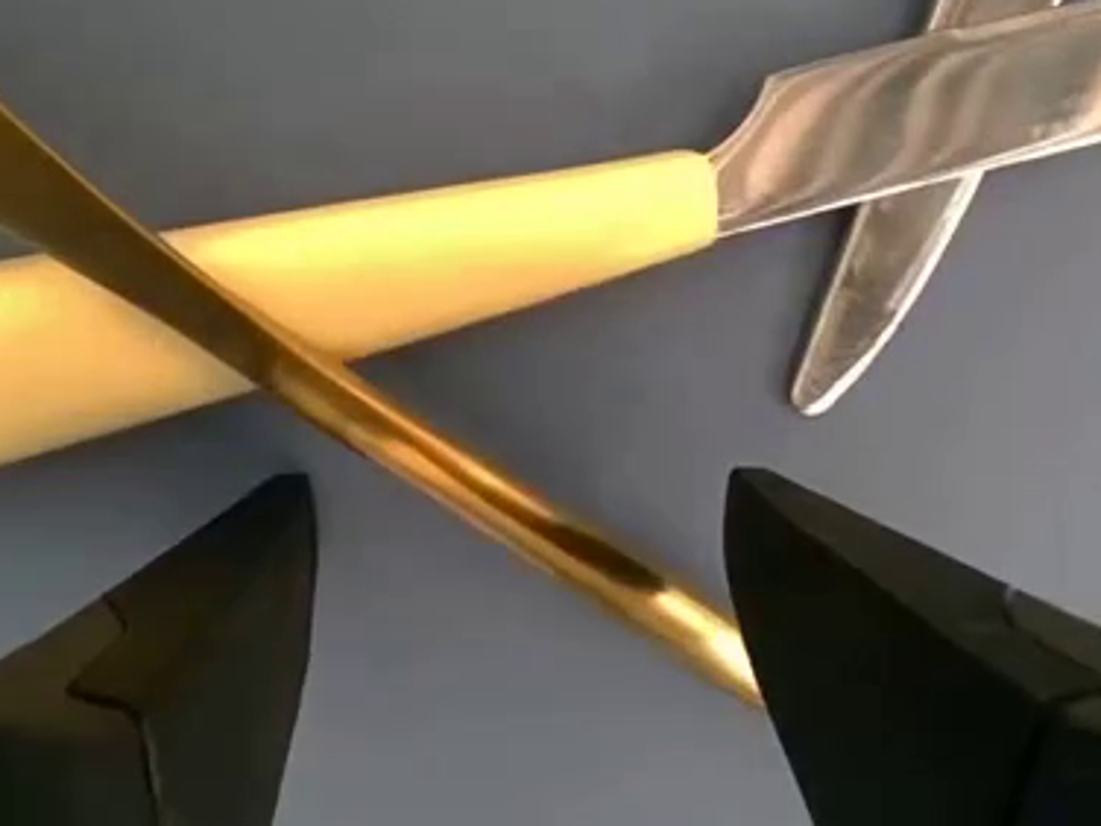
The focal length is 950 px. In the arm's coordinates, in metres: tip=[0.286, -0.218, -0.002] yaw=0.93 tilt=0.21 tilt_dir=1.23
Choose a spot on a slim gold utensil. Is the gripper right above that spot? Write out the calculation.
Slim gold utensil: at (352, 429)
Spot straight below the gripper: (509, 530)
Error right in the picture ≈ -0.018 m
Error up in the picture ≈ 0.015 m
Picture right, in the arm's axes = (cos(yaw), sin(yaw)) = (cos(0.93), sin(0.93)) = (0.598, 0.802)
Picture up, in the arm's axes = (-sin(yaw), cos(yaw)) = (-0.802, 0.598)
Move = error right × picture right + error up × picture up = -0.018 × (0.598, 0.802) + 0.015 × (-0.802, 0.598) = (-0.023, -0.005) m
New position = tip + move = (0.286, -0.218) + (-0.023, -0.005) = (0.263, -0.223) m
Length of the move = √((-0.023)² + (-0.005)²) = 0.024 m
Lined up (within 0.02 m)? 0.024 ≥ 0.02, so no
